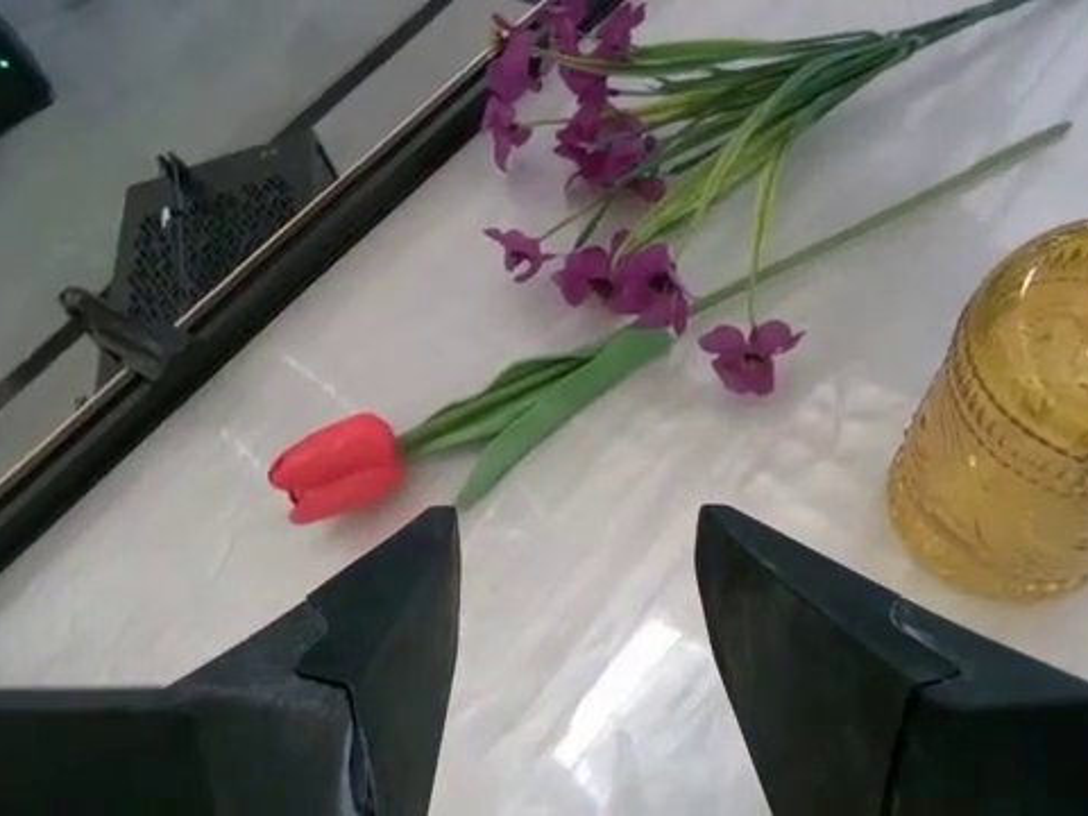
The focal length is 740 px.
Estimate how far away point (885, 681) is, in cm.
6.1
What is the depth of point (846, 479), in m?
0.25
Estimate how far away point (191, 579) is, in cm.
28.3
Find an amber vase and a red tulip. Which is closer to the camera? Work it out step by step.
Amber vase: at (1059, 431), depth ≈ 14.7 cm
Red tulip: at (334, 463), depth ≈ 26.4 cm
Comparison: 14.7 < 26.4
Closer to the camera: amber vase
